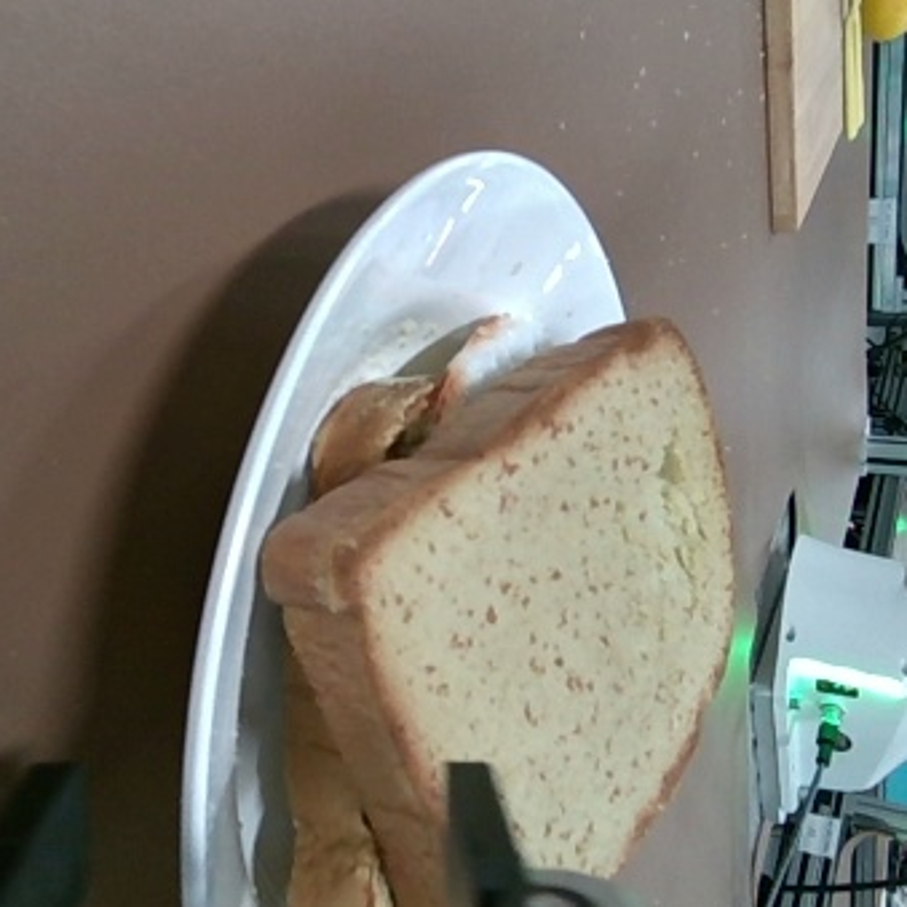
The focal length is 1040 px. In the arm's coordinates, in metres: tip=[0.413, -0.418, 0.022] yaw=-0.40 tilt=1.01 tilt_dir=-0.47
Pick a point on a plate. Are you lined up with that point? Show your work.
Plate: at (482, 236)
Where the gripper would land if it went straight down: (122, 767)
Offset right in the picture ≈ 0.099 m
Offset up in the picture ≈ 0.091 m
Picture right, in the arm's axes = (cos(yaw), sin(yaw)) = (cos(-0.40), sin(-0.40)) = (0.921, -0.389)
Picture up, in the arm's axes = (-sin(yaw), cos(yaw)) = (0.389, 0.921)
Move = offset right · picture right + offset up · picture up = 0.099 · (0.921, -0.389) + 0.091 · (0.389, 0.921) = (0.127, 0.045) m
New position = tip + move = (0.413, -0.418) + (0.127, 0.045) = (0.540, -0.373) m
Length of the move = √(0.127² + 0.045²) = 0.135 m
Lined up (within 0.02 m)? 0.135 ≥ 0.02, so no
